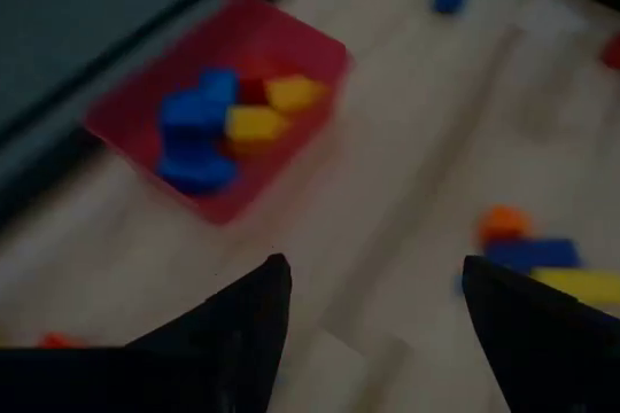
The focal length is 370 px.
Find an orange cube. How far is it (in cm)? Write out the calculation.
Position in the image: (504, 221)
Edge pixels: (480, 228), (526, 218)
Apparent span = sqrt((526 - 480)^2 + (228 - 218)^2) = 47 px
True span: about 3.6 cm
Depth = focal length * true span / apparent span = 370 * 3.6 / 47 = 28.3 cm
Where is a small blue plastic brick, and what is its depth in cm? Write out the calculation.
Position in the image: (525, 254)
Edge pixels: (532, 240), (533, 269)
Apparent span = sqrt((533 - 532)^2 + (269 - 240)^2) = 29 px
True span: about 2.4 cm
Depth = focal length * true span / apparent span = 370 * 2.4 / 29 = 30.6 cm
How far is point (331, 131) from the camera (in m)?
0.358
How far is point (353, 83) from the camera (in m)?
0.387
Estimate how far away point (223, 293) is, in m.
0.078
